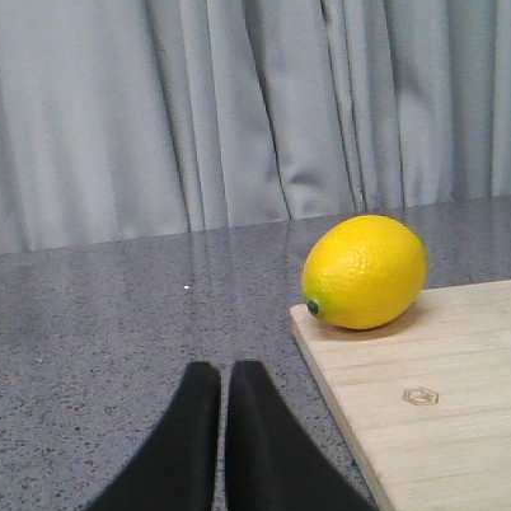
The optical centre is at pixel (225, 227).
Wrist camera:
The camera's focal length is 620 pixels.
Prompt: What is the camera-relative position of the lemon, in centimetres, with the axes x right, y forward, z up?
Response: 8.0, 35.9, -2.6

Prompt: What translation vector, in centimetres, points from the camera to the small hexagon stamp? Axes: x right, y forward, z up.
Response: 9.4, 30.8, -8.3

